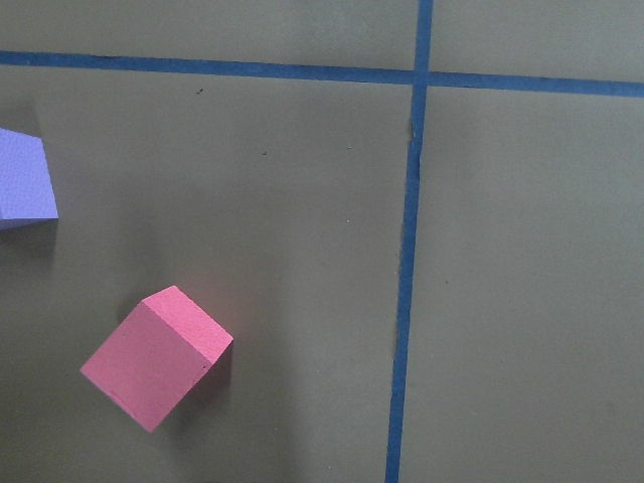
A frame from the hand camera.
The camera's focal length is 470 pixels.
- does the camera sit more than 17 cm from point column 226, row 91
- Yes
- So how far away from us is point column 86, row 54 in this picture (cm)? Roughly is fine.
- ~34 cm
- Please tell me the depth of point column 578, row 383 as seen from the camera. [cm] Roughly is fine.
- ~34 cm
- How far does the camera sit from point column 186, row 159 (cm)? Roughly is fine.
- ~34 cm
- How far does point column 375, row 380 lie from the point of view of this shot (cm)? Roughly is fine.
- ~35 cm
- Roughly how far is point column 236, row 63 from point column 186, row 159 in the actual scene (cm)? Roughly is fine.
- ~8 cm
